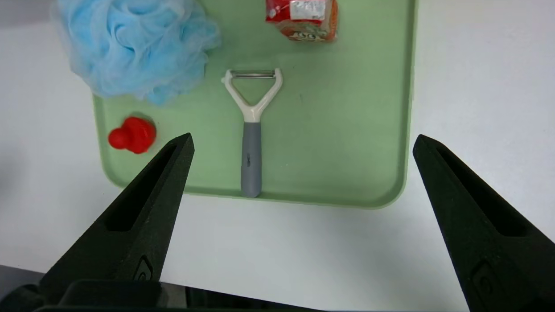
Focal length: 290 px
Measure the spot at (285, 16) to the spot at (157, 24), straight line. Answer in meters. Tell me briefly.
About 0.117m, straight-line.
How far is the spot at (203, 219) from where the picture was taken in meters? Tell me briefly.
Roughly 0.374m.
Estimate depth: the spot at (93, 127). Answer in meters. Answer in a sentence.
The spot at (93, 127) sits about 0.398m away.
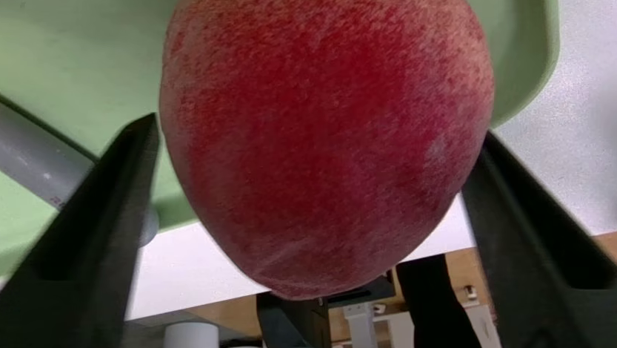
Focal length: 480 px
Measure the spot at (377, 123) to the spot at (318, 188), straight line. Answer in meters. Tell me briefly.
About 0.014m, straight-line.
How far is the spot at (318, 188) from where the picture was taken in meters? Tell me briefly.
Roughly 0.080m.
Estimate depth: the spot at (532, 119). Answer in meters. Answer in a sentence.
The spot at (532, 119) sits about 0.183m away.
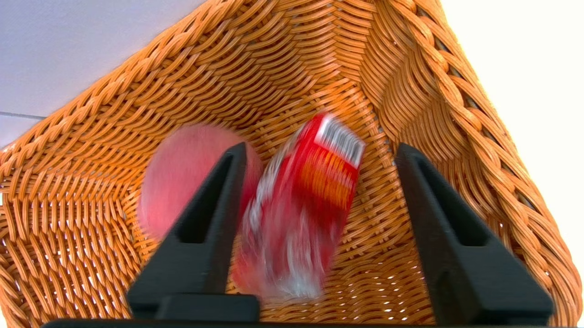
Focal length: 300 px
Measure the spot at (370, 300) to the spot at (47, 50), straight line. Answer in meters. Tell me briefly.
About 0.229m, straight-line.
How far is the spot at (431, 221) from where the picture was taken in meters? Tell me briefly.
Roughly 0.093m.
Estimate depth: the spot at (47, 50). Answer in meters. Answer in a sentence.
The spot at (47, 50) sits about 0.137m away.
